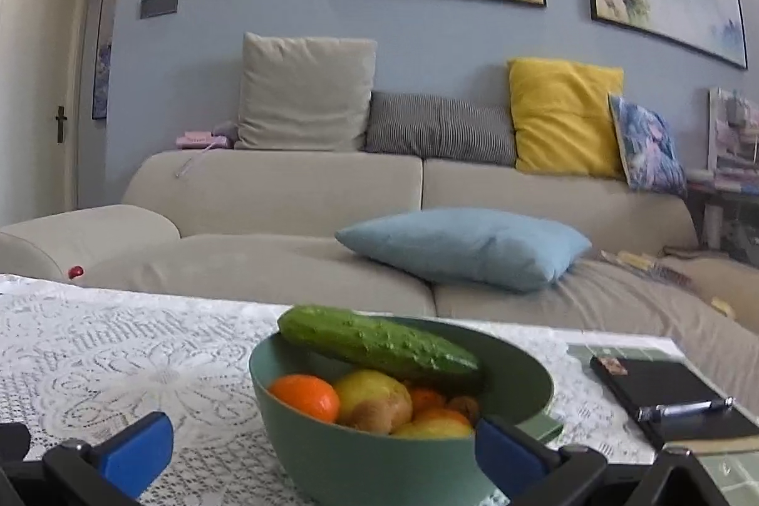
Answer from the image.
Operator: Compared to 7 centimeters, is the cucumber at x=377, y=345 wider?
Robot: nope
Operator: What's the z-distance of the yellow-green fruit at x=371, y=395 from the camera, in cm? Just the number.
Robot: 30.2
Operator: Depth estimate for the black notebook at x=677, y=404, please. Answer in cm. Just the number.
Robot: 35.5
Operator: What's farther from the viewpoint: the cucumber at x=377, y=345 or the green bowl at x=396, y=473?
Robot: cucumber
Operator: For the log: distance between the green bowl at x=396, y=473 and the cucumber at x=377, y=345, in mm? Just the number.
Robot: 116
